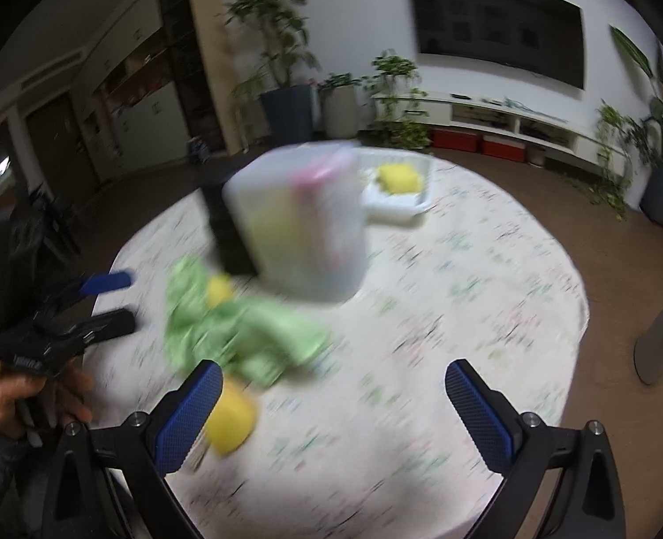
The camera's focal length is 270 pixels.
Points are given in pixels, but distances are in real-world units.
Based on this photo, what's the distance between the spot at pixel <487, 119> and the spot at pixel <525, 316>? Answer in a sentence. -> Between the spot at pixel <487, 119> and the spot at pixel <525, 316>, the distance is 2.07 meters.
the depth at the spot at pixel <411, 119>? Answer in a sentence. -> The spot at pixel <411, 119> appears at a camera distance of 1.56 meters.
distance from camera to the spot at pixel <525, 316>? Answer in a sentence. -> The depth at the spot at pixel <525, 316> is 0.20 meters.
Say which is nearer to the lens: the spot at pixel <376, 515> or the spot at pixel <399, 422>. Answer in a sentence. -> When the spot at pixel <376, 515> and the spot at pixel <399, 422> are compared by distance to the camera, the closer is the spot at pixel <376, 515>.
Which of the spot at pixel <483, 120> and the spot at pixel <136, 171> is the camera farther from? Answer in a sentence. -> In terms of distance to the camera, between the spot at pixel <483, 120> and the spot at pixel <136, 171> the larger belongs to the spot at pixel <136, 171>.
